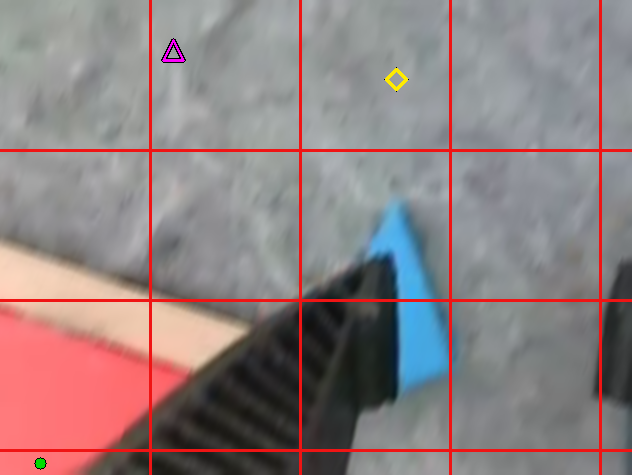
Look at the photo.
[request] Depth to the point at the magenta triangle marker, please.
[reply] It's roughly 200 mm from the lens.
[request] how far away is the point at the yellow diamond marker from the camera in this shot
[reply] The point at the yellow diamond marker sits about 203 mm away.
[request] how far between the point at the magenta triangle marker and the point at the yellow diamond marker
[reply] Straight line: 47 mm.
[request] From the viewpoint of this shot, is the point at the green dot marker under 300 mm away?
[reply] Yes.
